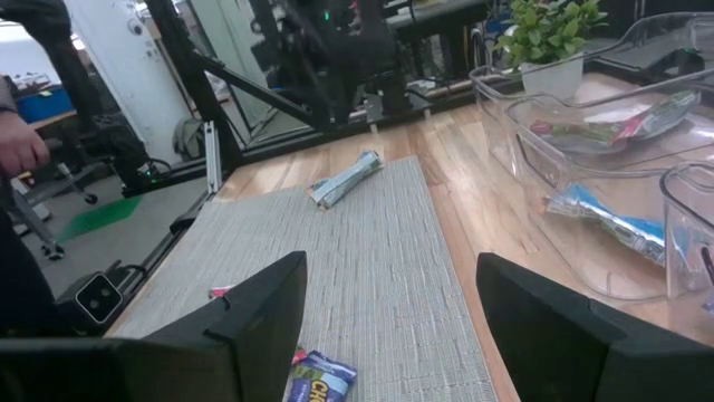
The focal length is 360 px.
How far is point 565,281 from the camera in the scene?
0.276 m

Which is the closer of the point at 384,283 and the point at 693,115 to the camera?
the point at 384,283

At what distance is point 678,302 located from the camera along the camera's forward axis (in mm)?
232

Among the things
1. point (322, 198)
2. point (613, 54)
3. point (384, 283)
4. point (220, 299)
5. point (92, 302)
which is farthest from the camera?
point (613, 54)

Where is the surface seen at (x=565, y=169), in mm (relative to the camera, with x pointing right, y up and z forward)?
(142, 23, 249)

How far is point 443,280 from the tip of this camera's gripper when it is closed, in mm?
220

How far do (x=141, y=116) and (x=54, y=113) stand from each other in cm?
67.2

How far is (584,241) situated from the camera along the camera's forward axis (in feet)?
0.995

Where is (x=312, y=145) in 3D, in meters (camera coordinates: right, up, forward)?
(-0.094, 0.117, 0.747)

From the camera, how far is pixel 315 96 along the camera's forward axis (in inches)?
18.29

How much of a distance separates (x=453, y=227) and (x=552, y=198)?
3.79 inches

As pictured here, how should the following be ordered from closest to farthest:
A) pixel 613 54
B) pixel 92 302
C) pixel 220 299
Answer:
pixel 220 299
pixel 92 302
pixel 613 54

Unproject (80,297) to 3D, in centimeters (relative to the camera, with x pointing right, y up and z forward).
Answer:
(-29.3, -10.0, 37.9)

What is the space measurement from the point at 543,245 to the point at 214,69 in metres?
0.626

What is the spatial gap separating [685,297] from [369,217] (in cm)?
29.2

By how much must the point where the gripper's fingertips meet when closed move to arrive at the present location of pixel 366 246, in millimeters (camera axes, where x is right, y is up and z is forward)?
(-2, -28, 281)

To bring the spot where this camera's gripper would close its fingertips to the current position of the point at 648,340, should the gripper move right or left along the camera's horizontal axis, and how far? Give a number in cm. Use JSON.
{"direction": "right", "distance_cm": 3.6}

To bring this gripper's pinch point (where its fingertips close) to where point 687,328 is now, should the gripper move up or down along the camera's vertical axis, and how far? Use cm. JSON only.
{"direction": "down", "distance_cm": 5.8}

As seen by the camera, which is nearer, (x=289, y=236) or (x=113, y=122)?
(x=289, y=236)

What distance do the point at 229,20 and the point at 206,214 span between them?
12.723 ft

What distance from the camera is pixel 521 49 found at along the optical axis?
528 millimetres

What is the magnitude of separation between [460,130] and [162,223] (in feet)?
1.748

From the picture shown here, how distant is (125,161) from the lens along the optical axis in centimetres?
78.3

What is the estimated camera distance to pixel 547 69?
52.4 cm

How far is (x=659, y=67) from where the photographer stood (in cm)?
52.4

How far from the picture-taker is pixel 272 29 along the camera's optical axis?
0.430 metres

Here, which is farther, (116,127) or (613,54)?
(116,127)
